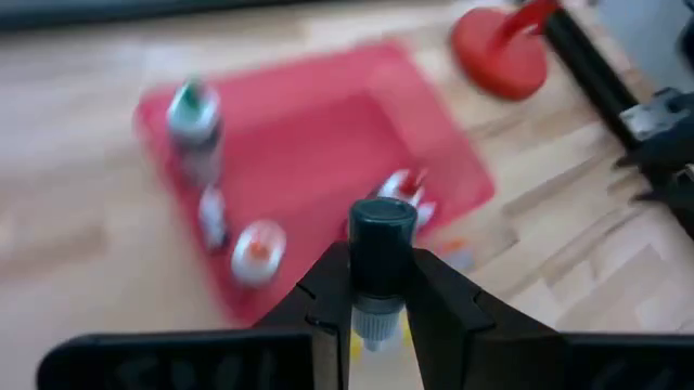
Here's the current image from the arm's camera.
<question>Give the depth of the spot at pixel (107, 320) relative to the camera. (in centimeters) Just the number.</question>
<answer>24.5</answer>
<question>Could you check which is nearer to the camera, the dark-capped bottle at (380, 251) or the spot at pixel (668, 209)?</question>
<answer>dark-capped bottle at (380, 251)</answer>
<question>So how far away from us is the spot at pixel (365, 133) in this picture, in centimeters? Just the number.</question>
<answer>37.7</answer>
